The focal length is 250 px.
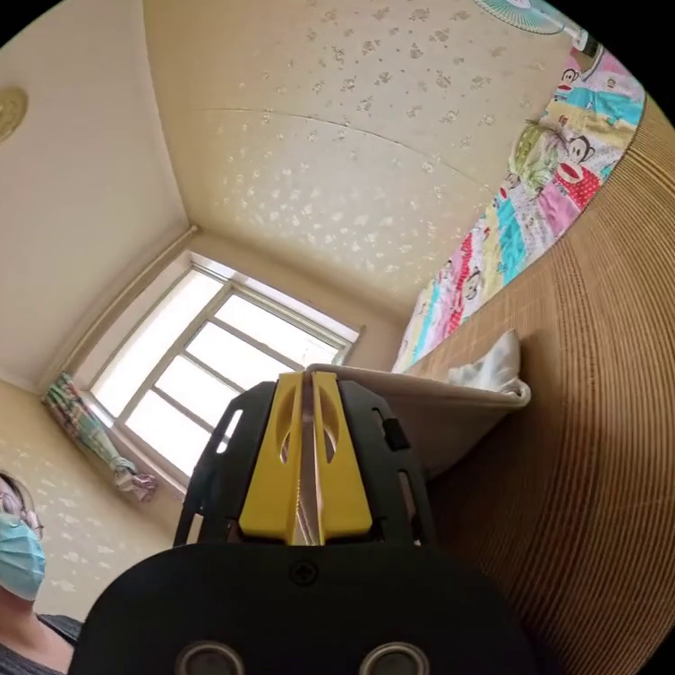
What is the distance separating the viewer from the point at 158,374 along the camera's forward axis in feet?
6.78

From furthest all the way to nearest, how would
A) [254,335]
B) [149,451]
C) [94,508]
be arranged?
[254,335]
[149,451]
[94,508]

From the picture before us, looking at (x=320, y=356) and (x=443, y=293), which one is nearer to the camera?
(x=443, y=293)

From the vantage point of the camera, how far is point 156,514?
1.28 m

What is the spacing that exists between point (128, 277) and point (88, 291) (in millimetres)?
535

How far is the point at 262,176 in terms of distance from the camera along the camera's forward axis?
5.966 ft

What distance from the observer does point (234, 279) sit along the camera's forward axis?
2.67 metres

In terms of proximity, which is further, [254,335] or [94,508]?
[254,335]

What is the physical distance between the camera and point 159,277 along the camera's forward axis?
7.829 feet

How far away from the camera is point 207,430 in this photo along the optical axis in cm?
189.5

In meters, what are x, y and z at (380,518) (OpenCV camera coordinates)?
(0.013, 0.048, 0.056)

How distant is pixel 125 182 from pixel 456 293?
112.12 inches

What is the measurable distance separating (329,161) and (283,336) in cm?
166.3

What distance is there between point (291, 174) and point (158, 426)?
2463 millimetres

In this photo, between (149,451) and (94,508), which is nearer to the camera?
(94,508)

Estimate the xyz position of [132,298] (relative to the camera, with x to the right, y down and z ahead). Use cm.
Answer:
(-219.0, -52.0, 214.1)

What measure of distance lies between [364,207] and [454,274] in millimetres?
795

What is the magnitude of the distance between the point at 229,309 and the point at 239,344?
0.47 metres

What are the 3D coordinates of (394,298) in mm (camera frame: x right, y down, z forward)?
(523, -362, 2288)

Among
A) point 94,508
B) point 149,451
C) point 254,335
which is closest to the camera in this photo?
point 94,508

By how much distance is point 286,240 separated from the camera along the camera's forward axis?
7.621ft

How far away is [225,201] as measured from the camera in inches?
86.46

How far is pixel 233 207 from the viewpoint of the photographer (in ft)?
7.28
